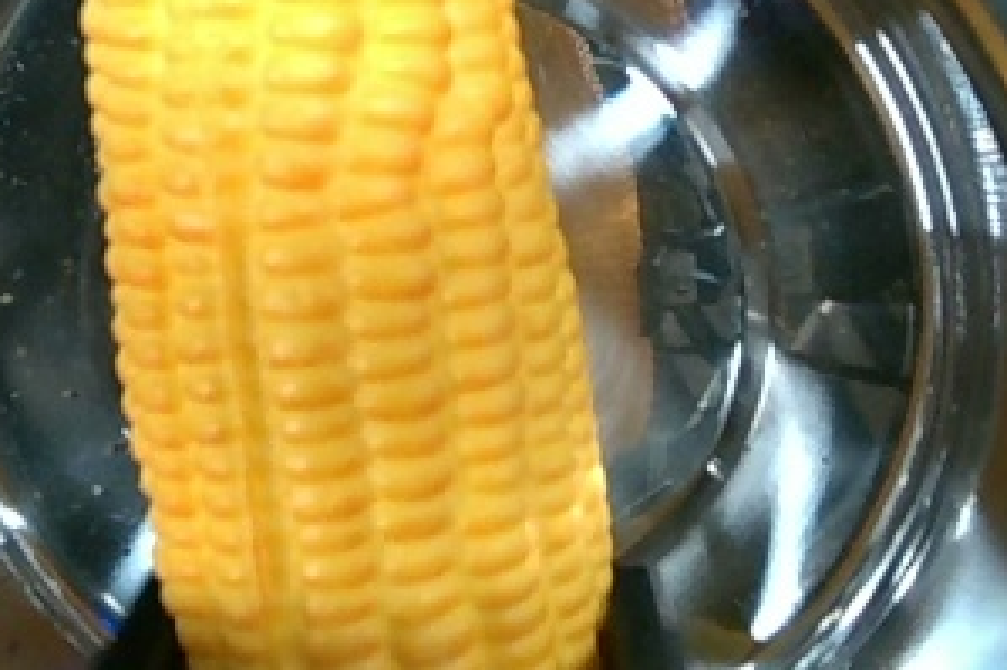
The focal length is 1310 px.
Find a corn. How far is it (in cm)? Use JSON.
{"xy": [355, 372], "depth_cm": 13.0}
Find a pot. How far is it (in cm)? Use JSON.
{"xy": [975, 506], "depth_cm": 18.9}
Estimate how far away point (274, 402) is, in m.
0.131
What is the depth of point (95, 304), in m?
0.231
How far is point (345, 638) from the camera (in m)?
0.133
